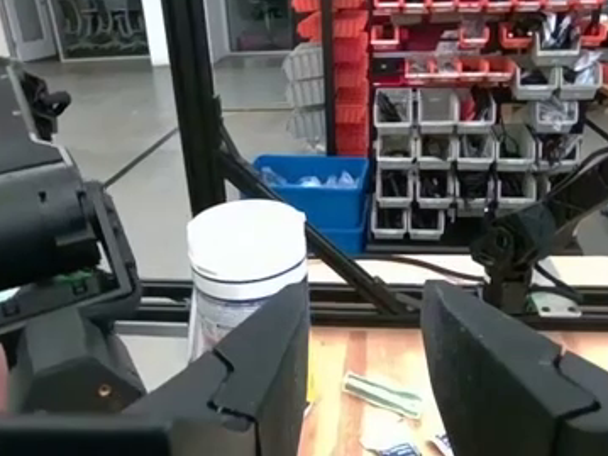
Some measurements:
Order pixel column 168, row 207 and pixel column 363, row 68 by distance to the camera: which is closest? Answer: Pixel column 363, row 68.
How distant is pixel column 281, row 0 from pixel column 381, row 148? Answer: 3.81 m.
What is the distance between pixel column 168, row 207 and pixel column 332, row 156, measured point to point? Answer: 1.02 m.
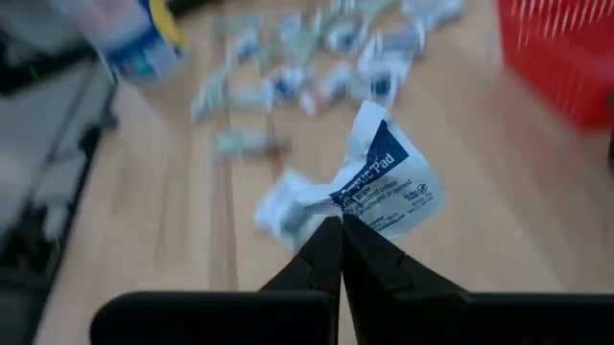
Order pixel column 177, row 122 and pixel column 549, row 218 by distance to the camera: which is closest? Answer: Pixel column 549, row 218.
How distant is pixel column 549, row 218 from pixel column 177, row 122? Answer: 0.35 m.
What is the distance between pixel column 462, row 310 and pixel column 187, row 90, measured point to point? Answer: 0.40 m.
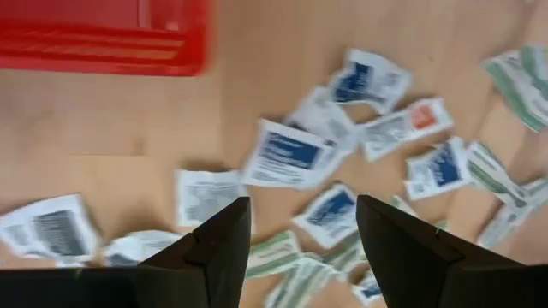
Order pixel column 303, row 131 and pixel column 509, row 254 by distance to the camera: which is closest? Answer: Pixel column 303, row 131.
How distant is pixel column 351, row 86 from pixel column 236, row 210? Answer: 0.12 m.
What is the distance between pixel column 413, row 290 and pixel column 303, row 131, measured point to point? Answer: 0.12 m.
